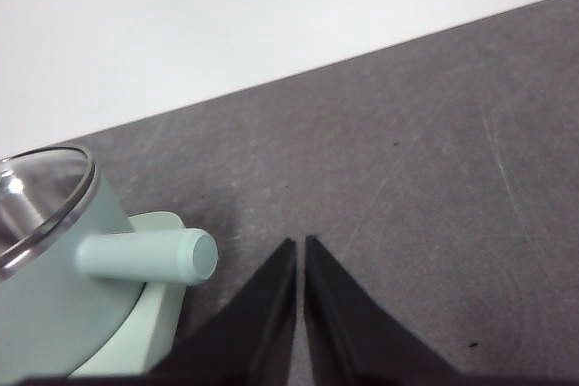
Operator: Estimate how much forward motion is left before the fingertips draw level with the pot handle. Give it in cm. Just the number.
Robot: 11.2
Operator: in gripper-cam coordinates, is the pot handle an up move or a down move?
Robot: down
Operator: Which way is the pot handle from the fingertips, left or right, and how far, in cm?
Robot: left 8.5
